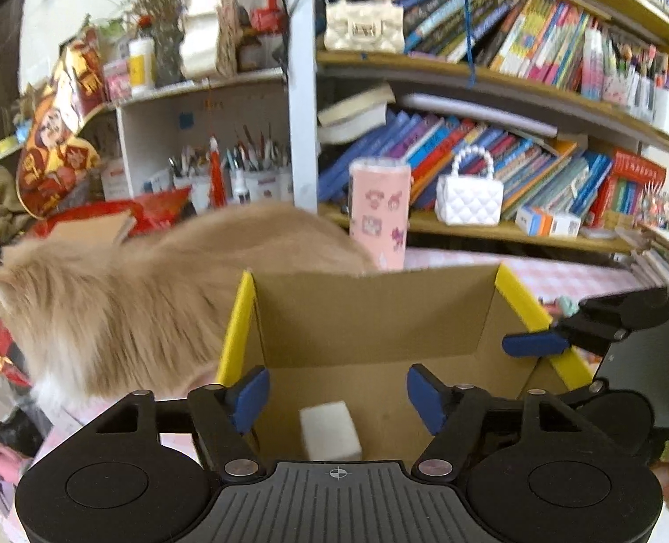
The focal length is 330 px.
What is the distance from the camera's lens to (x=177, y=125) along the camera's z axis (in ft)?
2.532

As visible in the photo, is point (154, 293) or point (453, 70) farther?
point (453, 70)

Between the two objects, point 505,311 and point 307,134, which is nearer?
point 505,311

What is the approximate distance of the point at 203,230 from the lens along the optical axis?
1.179ft

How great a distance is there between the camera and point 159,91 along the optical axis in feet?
1.743

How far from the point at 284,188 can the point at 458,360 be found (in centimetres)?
53.2

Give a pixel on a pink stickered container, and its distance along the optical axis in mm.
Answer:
[378, 209], 437 mm

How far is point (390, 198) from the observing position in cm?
42.8

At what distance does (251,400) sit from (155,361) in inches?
9.95

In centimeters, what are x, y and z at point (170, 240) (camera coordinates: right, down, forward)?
(-18.7, -3.7, 34.5)

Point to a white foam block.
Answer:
(329,432)

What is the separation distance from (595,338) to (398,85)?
0.552 meters

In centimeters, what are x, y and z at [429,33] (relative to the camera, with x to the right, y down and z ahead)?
(16.1, -41.5, 44.5)

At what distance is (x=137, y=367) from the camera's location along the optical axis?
292 millimetres

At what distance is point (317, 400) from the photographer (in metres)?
0.300

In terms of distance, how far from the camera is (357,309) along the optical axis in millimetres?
301

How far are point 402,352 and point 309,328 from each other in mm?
102

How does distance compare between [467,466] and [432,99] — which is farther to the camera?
[432,99]

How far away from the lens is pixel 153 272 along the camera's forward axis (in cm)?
31.5

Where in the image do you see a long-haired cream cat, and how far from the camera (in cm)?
[130,296], 29.6 cm
